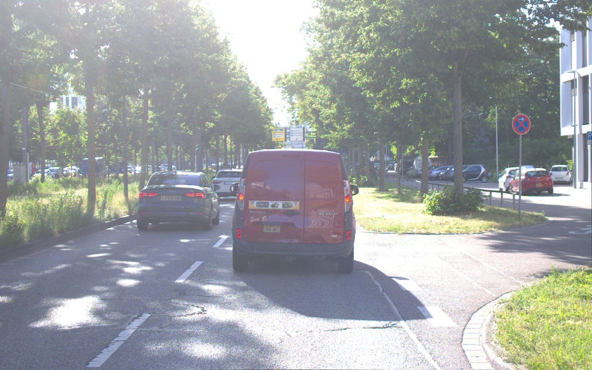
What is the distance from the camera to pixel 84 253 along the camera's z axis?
17.9 meters

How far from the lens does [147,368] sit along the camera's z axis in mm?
8031

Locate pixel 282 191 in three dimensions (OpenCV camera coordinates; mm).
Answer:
(-156, 140, 14170)

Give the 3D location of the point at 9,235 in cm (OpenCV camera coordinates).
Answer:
(-475, 90, 1765)

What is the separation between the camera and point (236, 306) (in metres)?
11.5

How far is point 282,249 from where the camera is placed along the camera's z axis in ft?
46.3

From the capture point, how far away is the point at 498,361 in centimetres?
832

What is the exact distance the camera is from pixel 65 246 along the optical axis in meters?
19.2

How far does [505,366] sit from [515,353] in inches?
18.2

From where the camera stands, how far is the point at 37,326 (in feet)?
32.4

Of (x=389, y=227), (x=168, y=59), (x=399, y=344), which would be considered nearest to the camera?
(x=399, y=344)

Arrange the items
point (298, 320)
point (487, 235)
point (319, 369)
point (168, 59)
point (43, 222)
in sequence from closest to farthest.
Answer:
1. point (319, 369)
2. point (298, 320)
3. point (43, 222)
4. point (487, 235)
5. point (168, 59)

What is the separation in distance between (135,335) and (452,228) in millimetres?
15526

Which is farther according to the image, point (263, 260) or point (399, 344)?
point (263, 260)

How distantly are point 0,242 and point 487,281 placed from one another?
768cm

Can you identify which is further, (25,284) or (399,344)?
(25,284)

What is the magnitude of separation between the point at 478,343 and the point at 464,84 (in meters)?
22.7

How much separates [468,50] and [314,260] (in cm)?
1876

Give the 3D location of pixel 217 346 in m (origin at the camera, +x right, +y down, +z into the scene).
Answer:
(-0.65, 1.39, 8.97)

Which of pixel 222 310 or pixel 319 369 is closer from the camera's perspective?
pixel 319 369

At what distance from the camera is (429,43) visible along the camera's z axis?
3318 centimetres

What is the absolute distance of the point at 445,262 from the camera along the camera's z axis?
55.9 ft

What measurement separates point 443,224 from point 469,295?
1272 cm
